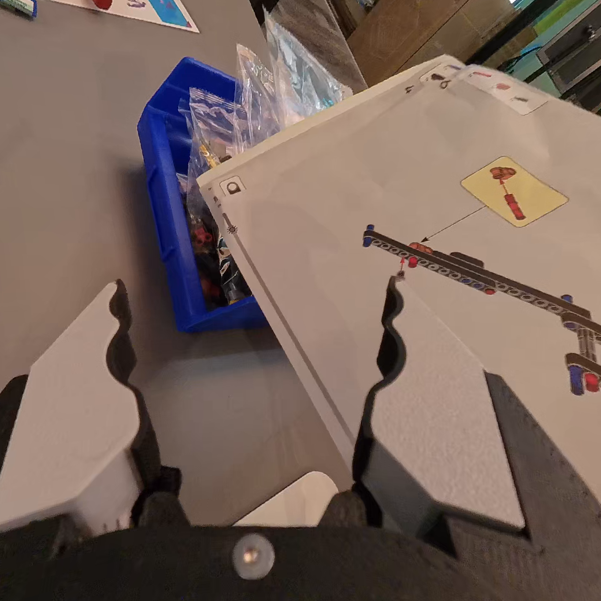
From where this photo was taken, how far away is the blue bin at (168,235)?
About 10.8 inches
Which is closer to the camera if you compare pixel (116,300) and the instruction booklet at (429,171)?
Pixel (116,300)
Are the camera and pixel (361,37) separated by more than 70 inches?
Yes
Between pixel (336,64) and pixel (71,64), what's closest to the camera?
Pixel (71,64)
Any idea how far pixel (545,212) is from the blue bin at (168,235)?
About 9.3 inches
